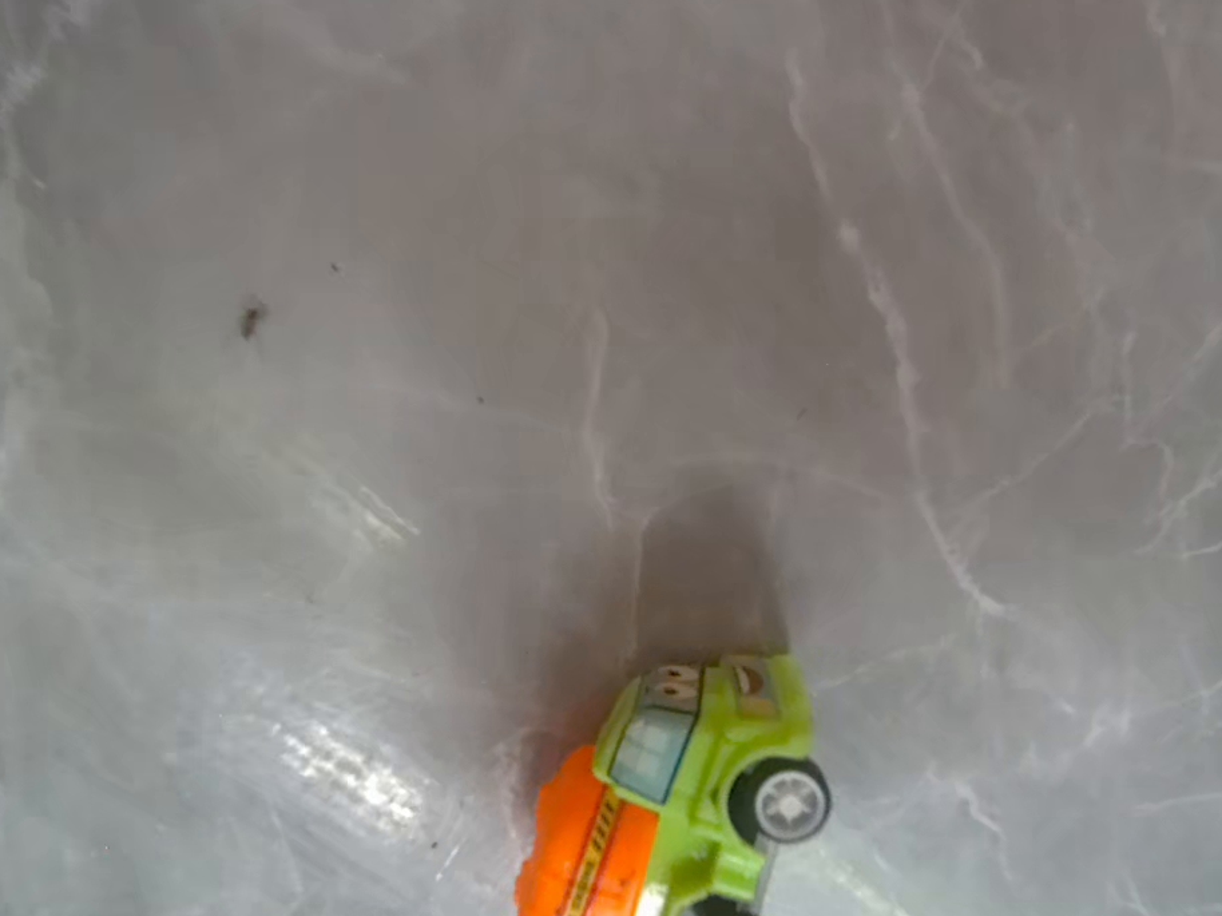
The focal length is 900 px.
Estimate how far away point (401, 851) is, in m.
0.148
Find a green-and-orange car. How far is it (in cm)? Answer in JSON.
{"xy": [667, 808], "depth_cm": 12.1}
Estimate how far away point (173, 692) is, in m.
0.142
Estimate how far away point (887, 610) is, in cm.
14.3
